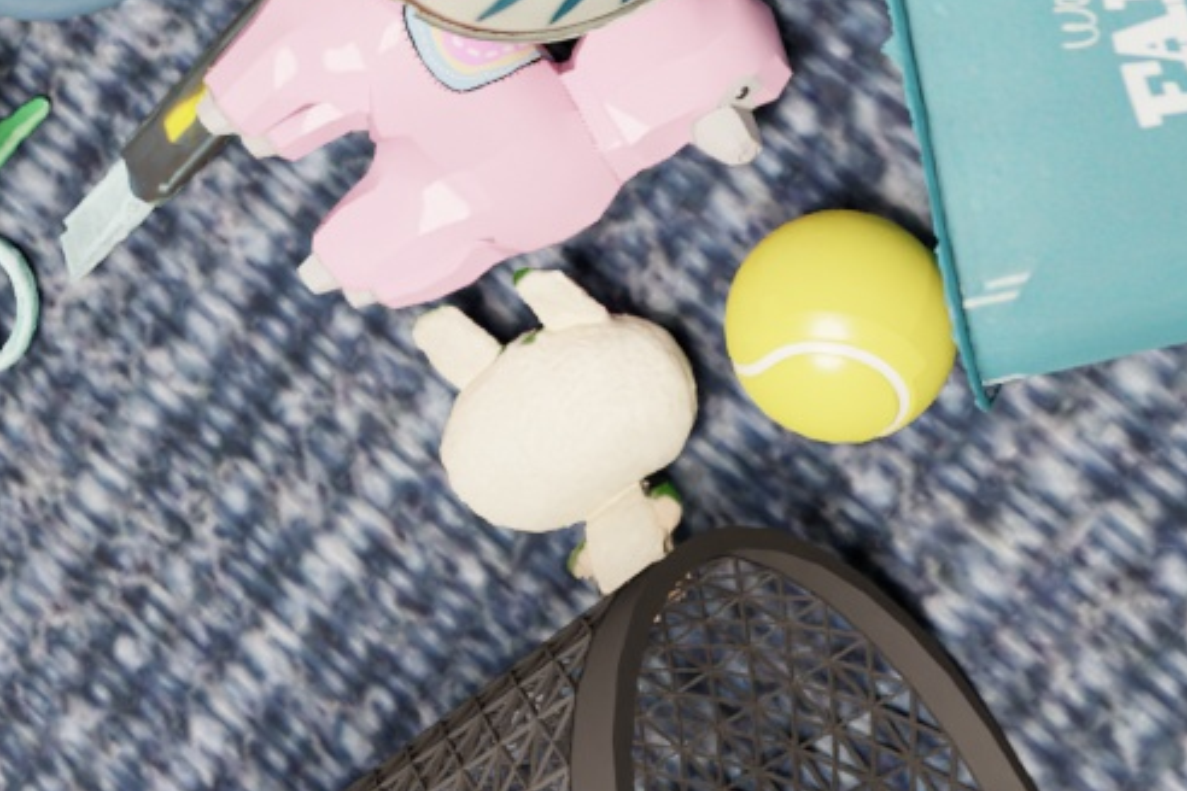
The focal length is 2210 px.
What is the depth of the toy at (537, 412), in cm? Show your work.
Opposite edges: (572, 280), (572, 572)
Actual span ≈ 8.8 cm
Span in pixels = 572 - 280 = 292 px
Distance from the camera = focal length × actual span / span in pixels = 2210 × 8.8 / 292 = 66.6 cm
